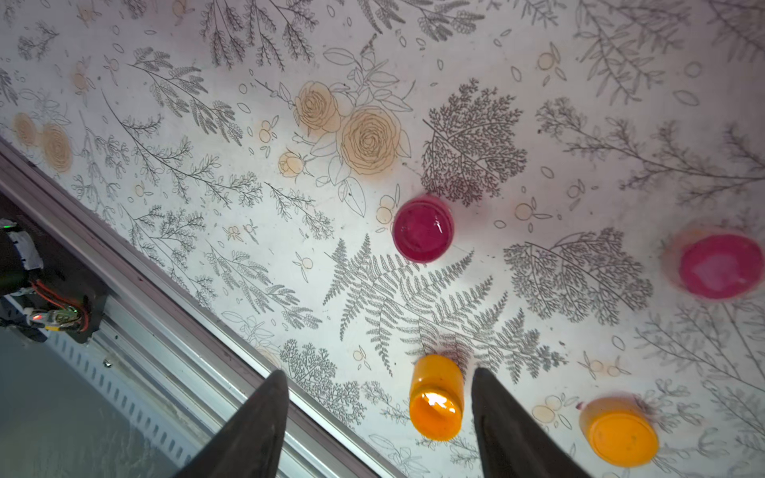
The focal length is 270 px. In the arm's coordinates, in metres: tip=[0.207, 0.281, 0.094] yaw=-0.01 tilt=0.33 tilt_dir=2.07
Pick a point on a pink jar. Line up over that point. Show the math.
Pink jar: at (422, 229)
Spot straight below the gripper: (400, 294)
Gap right in the image ≈ 0.014 m
Gap up in the image ≈ 0.045 m
Image right, in the arm's axes = (cos(yaw), sin(yaw)) = (cos(-0.01), sin(-0.01)) = (1.000, -0.010)
Image up, in the arm's axes = (-sin(yaw), cos(yaw)) = (0.010, 1.000)
Move = gap right * image right + gap up * image up = 0.014 * (1.000, -0.010) + 0.045 * (0.010, 1.000) = (0.014, 0.045) m
Target = tip + move = (0.207, 0.281) + (0.014, 0.045) = (0.221, 0.326) m
Distance to move = sqrt(0.014^2 + 0.045^2) = 0.047 m
Lined up before the move (within 0.02 m)? 0.047 >= 0.02, so no
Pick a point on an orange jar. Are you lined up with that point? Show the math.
Orange jar: at (437, 398)
Spot straight below the gripper: (400, 294)
Gap right in the image ≈ 0.025 m
Gap up in the image ≈ -0.047 m
Image right, in the arm's axes = (cos(yaw), sin(yaw)) = (cos(-0.01), sin(-0.01)) = (1.000, -0.010)
Image up, in the arm's axes = (-sin(yaw), cos(yaw)) = (0.010, 1.000)
Move = gap right * image right + gap up * image up = 0.025 * (1.000, -0.010) + (-0.047) * (0.010, 1.000) = (0.025, -0.047) m
Target = tip + move = (0.207, 0.281) + (0.025, -0.047) = (0.232, 0.234) m
Distance to move = sqrt(0.025^2 + (-0.047)^2) = 0.053 m
Lined up (within 0.02 m)? 0.053 >= 0.02, so no
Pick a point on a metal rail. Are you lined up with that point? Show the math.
Metal rail: at (165, 298)
Spot straight below the gripper: (400, 294)
Gap right in the image ≈ -0.194 m
Gap up in the image ≈ -0.022 m
Image right, in the arm's axes = (cos(yaw), sin(yaw)) = (cos(-0.01), sin(-0.01)) = (1.000, -0.010)
Image up, in the arm's axes = (-sin(yaw), cos(yaw)) = (0.010, 1.000)
Move = gap right * image right + gap up * image up = -0.194 * (1.000, -0.010) + (-0.022) * (0.010, 1.000) = (-0.194, -0.020) m
Target = tip + move = (0.207, 0.281) + (-0.194, -0.020) = (0.013, 0.261) m
Distance to move = sqrt((-0.194)^2 + (-0.020)^2) = 0.195 m
Lined up (within 0.02 m)? 0.195 >= 0.02, so no
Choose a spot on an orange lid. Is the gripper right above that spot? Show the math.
Orange lid: at (619, 433)
Spot straight below the gripper: (400, 294)
Gap right in the image ≈ 0.129 m
Gap up in the image ≈ -0.065 m
Image right, in the arm's axes = (cos(yaw), sin(yaw)) = (cos(-0.01), sin(-0.01)) = (1.000, -0.010)
Image up, in the arm's axes = (-sin(yaw), cos(yaw)) = (0.010, 1.000)
Move = gap right * image right + gap up * image up = 0.129 * (1.000, -0.010) + (-0.065) * (0.010, 1.000) = (0.128, -0.066) m
Target = tip + move = (0.207, 0.281) + (0.128, -0.066) = (0.335, 0.215) m
Distance to move = sqrt(0.128^2 + (-0.066)^2) = 0.144 m
Lined up (within 0.02 m)? 0.144 >= 0.02, so no
